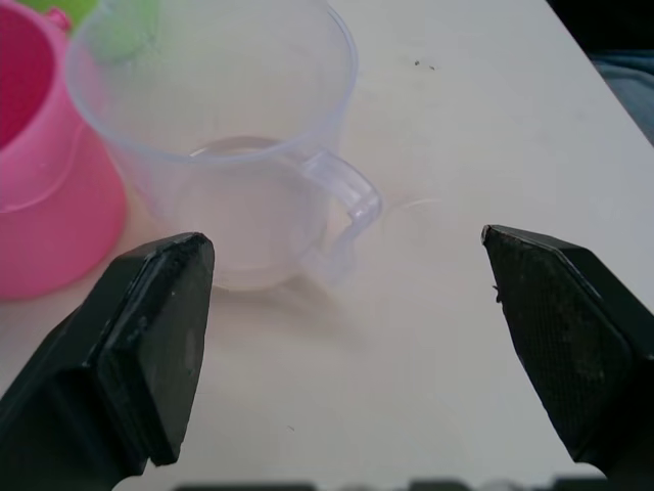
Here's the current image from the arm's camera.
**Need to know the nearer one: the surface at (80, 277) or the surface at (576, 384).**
surface at (576, 384)

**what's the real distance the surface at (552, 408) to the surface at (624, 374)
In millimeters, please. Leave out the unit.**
19

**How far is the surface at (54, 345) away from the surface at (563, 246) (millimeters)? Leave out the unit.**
86

